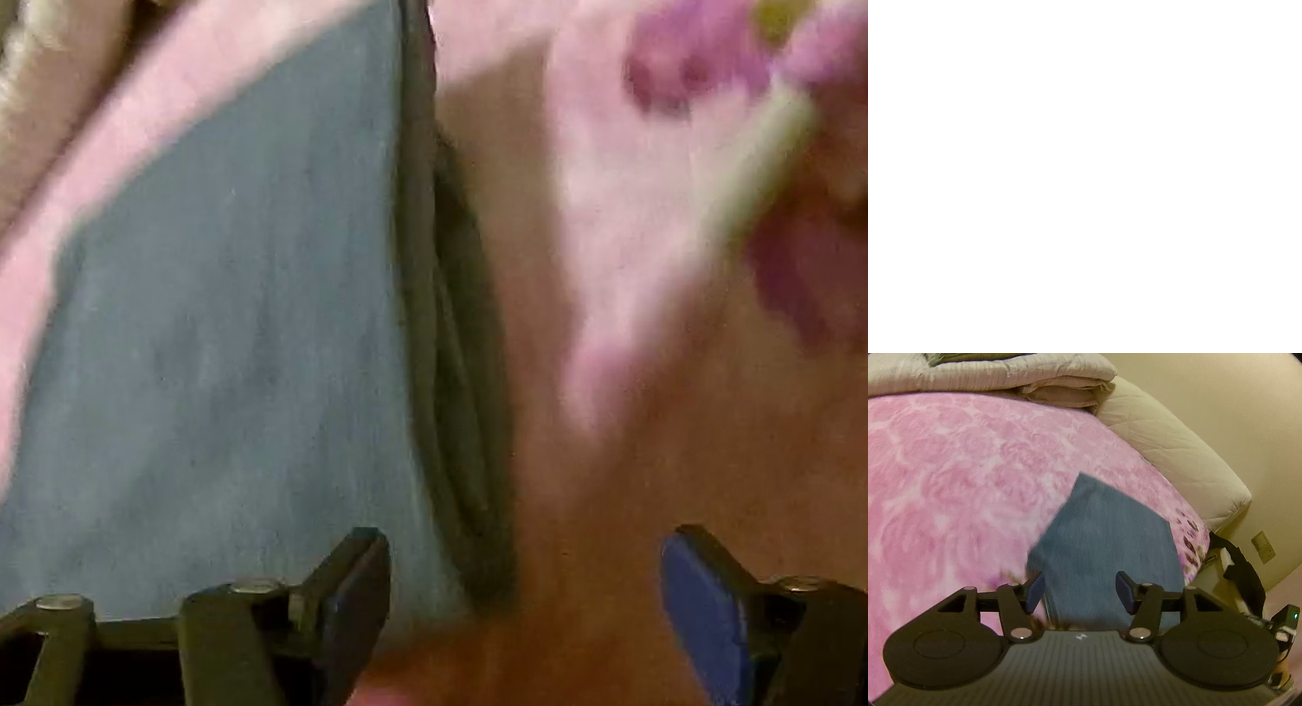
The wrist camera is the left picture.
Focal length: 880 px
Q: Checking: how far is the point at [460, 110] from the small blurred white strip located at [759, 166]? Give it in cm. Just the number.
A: 16.0
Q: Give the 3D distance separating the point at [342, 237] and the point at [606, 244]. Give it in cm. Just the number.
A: 8.0
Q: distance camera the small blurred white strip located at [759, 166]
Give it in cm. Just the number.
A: 23.0
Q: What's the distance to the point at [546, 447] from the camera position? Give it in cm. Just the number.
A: 24.3
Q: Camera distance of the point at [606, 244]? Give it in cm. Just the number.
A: 25.9
